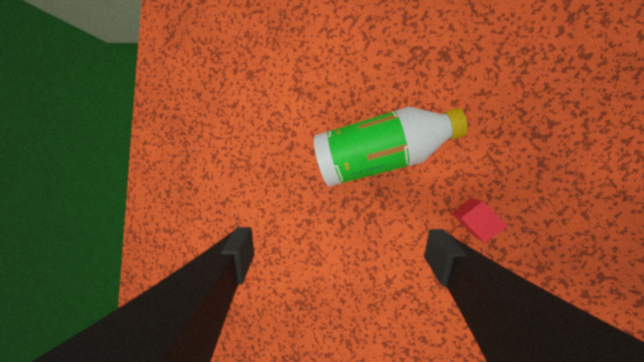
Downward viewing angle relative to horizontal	78°
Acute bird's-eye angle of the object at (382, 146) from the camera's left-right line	15°
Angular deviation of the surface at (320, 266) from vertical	90°
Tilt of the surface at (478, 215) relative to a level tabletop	0°
